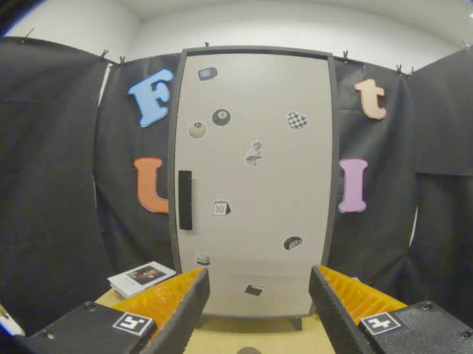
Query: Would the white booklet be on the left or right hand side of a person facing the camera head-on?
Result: right
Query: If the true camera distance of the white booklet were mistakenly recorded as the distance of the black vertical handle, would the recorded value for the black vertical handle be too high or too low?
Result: too high
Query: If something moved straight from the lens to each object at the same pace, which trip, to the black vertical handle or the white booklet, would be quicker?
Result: the black vertical handle
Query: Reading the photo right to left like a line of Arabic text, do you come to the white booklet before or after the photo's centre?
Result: after
